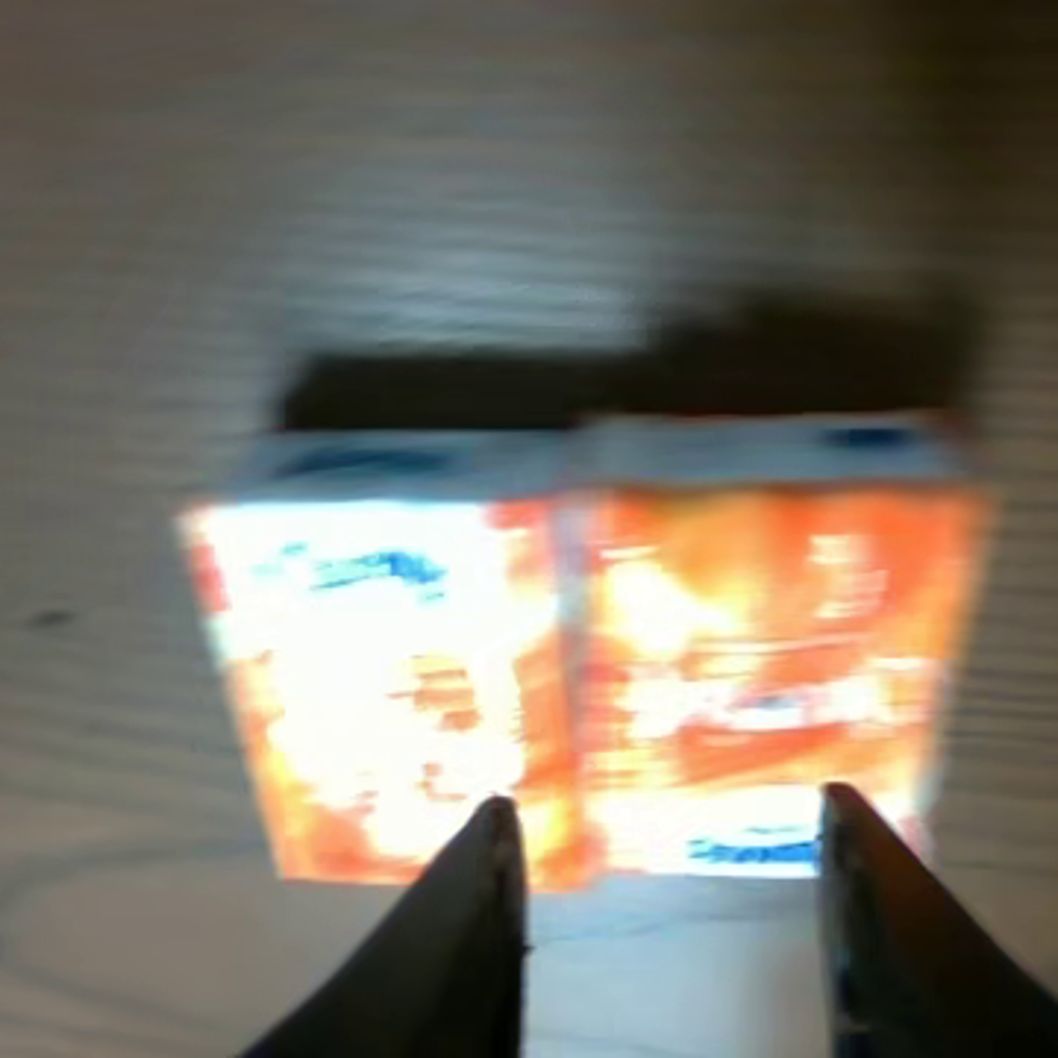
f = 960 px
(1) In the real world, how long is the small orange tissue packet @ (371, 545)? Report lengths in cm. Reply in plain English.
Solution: Measured end to end, the small orange tissue packet @ (371, 545) is approximately 7.2 cm.
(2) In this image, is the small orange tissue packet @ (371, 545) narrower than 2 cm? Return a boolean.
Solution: False
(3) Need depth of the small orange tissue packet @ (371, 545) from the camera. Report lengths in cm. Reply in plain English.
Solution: The distance between the camera and the small orange tissue packet @ (371, 545) comes out to 12.8 cm.
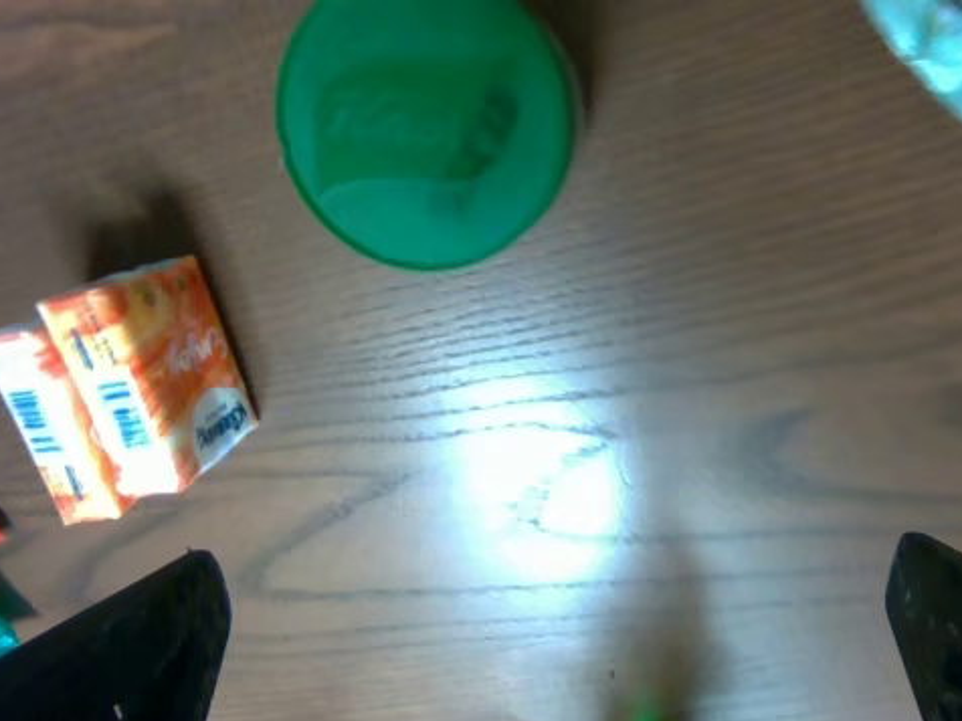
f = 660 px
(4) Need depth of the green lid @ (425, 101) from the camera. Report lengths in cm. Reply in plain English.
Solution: The distance between the camera and the green lid @ (425, 101) comes out to 14.1 cm.
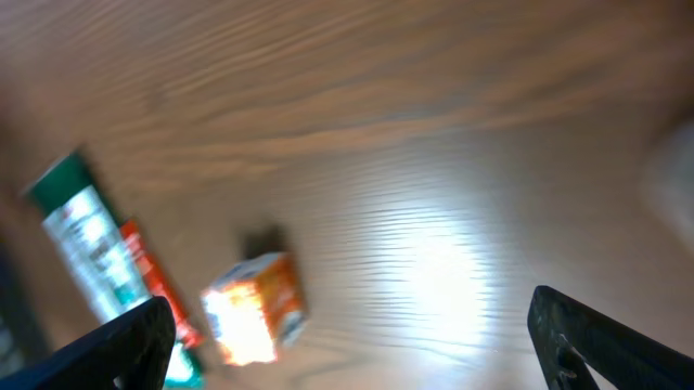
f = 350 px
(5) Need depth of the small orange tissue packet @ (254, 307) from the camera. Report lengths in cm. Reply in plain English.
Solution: The distance between the camera and the small orange tissue packet @ (254, 307) comes out to 26.6 cm.
